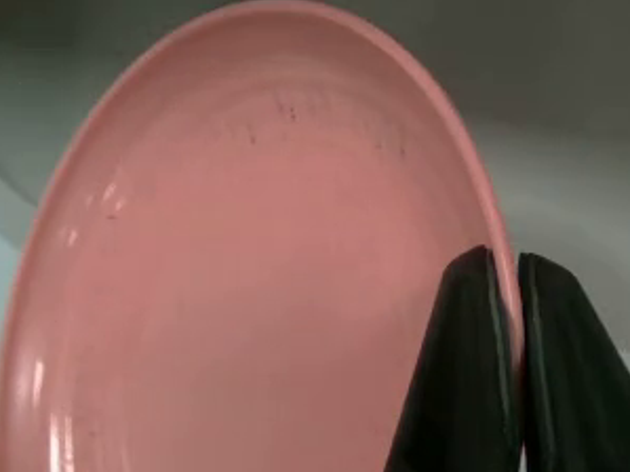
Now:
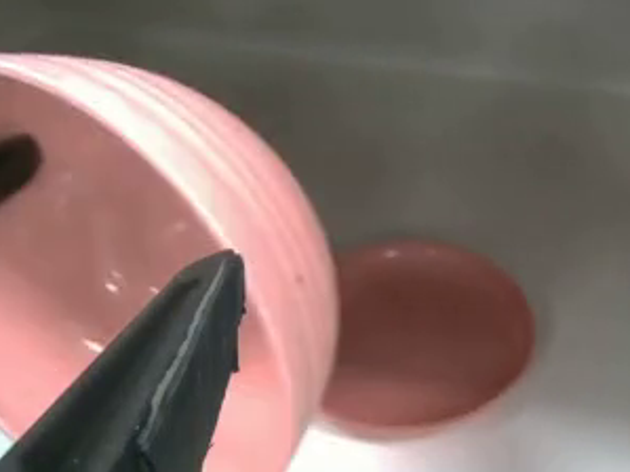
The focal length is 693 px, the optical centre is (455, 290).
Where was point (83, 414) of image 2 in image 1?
on the gripper
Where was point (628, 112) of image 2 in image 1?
out of view
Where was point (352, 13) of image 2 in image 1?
out of view
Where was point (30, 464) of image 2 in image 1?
on the gripper
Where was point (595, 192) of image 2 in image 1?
out of view
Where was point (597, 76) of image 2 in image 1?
out of view
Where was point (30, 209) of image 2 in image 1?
out of view
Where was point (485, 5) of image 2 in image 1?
out of view
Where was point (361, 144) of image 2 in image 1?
out of view
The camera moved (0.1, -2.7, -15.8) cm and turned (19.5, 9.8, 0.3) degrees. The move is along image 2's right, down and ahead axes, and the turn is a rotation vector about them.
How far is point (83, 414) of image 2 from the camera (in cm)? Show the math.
Same point in image 1: it moves with the camera, so can't triangulate
Estimated depth ≈ 8.3 cm
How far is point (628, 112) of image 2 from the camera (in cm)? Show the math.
Same point in image 1: out of view, so can't triangulate
Estimated depth ≈ 65.7 cm
